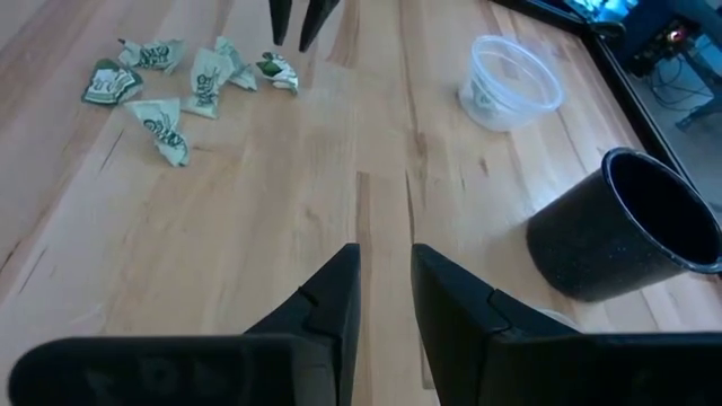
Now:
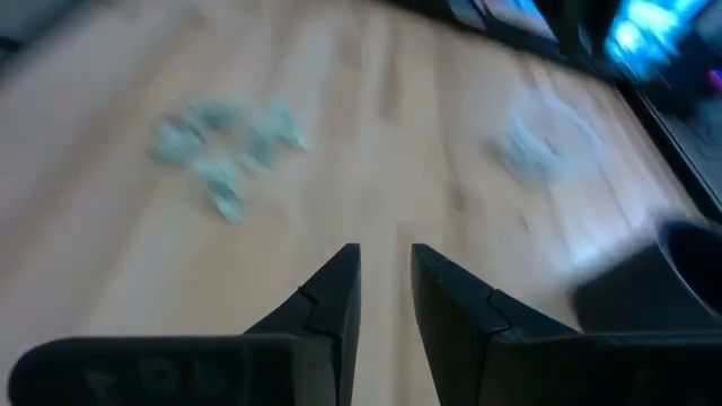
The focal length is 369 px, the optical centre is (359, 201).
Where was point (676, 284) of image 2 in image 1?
[622, 218]
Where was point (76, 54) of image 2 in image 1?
out of view
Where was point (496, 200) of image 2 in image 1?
[457, 146]
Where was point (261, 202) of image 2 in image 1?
[209, 150]
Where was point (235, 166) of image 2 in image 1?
[178, 111]
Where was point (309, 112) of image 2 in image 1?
[260, 54]
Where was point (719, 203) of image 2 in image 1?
[664, 147]
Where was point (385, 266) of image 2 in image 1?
[344, 213]
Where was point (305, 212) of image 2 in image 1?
[258, 160]
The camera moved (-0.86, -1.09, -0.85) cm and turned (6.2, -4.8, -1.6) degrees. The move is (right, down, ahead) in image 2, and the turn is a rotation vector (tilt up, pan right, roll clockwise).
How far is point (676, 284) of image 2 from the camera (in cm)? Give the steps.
Match in image 1: (622, 218)
Lens distortion: small
Corrected for the turn = (622, 218) rotated by (-6.2, 4.8, 1.6) degrees = (674, 269)
Shift in y = 269 − 284 = -15 px
Pixels from centre = 269 − 201 = 68 px
Depth = (focal length × move down − pixels from centre × move ahead) ÷ shift = (369 × (-1.09) − 68 × (-0.85)) ÷ (-15) = (-402.21 − (-57.8)) ÷ (-15) = -344.41 ÷ (-15) = 23.0 cm
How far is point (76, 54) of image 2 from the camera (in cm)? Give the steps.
Match in image 1: out of view, so can't triangulate
Depth by eye ≈ 30.6 cm
